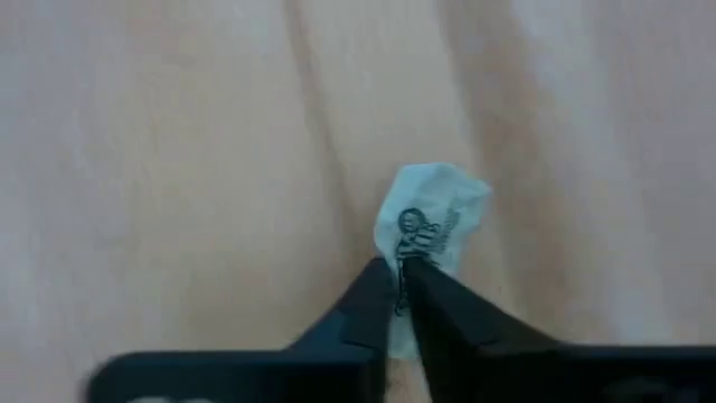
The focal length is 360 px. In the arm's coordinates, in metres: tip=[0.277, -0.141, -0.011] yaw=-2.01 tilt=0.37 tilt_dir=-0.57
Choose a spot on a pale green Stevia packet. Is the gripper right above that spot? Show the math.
Pale green Stevia packet: at (431, 218)
Going straight down, the gripper lands at: (393, 268)
Error right in the picture: about 0.009 m
Error up in the picture: about 0.015 m
Picture right, in the arm's axes = (cos(yaw), sin(yaw)) = (cos(-2.01), sin(-2.01)) = (-0.425, -0.905)
Picture up, in the arm's axes = (-sin(yaw), cos(yaw)) = (0.905, -0.425)
Move = error right * picture right + error up * picture up = 0.009 * (-0.425, -0.905) + 0.015 * (0.905, -0.425) = (0.010, -0.015) m
Goal = tip + move = (0.277, -0.141) + (0.010, -0.015) = (0.287, -0.156) m
Length of the move = sqrt(0.010^2 + (-0.015)^2) = 0.018 m
Lined up (within 0.02 m)? 0.018 < 0.02, so yes
